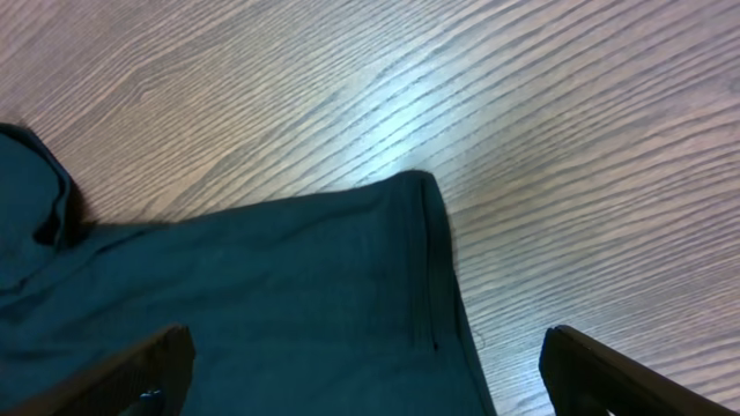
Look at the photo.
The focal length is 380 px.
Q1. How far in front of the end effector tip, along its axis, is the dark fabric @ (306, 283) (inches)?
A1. About 7.5 in

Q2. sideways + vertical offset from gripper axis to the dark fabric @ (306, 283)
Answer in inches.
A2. Left by 2.0 in and down by 4.7 in

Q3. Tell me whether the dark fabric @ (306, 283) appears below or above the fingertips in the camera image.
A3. Above

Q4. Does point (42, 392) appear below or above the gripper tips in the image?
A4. Below

